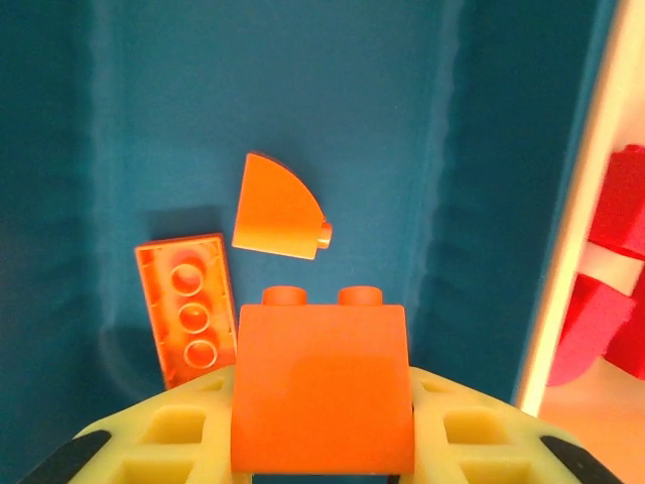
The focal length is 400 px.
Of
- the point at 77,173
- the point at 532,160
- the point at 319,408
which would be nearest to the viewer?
the point at 319,408

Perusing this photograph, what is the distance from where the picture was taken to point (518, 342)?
0.399ft

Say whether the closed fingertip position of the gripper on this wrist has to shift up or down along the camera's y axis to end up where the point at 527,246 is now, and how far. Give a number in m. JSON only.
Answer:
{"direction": "up", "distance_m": 0.034}

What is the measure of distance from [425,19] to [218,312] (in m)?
0.14

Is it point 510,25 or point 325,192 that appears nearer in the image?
point 510,25

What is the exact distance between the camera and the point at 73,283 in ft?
0.48

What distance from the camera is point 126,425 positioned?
0.07 metres

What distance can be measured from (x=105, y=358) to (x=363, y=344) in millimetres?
135

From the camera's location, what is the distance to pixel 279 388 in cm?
6.8

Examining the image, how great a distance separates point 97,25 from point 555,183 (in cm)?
15.9

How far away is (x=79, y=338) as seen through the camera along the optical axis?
152 mm

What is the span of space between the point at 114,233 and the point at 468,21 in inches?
6.29

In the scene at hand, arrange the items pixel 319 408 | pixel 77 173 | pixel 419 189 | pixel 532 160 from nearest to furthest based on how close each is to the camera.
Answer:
pixel 319 408
pixel 532 160
pixel 77 173
pixel 419 189

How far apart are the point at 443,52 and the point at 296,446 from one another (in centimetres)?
15.1

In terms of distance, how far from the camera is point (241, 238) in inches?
5.19

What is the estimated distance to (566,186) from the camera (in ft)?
0.35

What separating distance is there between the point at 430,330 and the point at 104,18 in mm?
174

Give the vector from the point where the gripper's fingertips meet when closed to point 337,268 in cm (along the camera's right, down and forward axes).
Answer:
(0.7, -2.4, 7.8)

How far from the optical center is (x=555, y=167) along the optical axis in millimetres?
111

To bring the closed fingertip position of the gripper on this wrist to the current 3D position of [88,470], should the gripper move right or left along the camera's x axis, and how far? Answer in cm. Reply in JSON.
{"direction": "left", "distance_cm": 3.2}

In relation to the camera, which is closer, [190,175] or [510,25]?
[510,25]

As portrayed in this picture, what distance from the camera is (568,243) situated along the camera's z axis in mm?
107

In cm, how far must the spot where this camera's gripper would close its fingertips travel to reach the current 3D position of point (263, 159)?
7.2

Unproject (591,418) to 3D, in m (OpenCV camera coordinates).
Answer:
(0.134, 0.086, 0.193)

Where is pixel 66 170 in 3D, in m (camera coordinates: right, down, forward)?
(-0.087, -0.025, 0.136)

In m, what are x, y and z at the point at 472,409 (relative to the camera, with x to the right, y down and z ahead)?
(0.027, 0.029, 0.069)
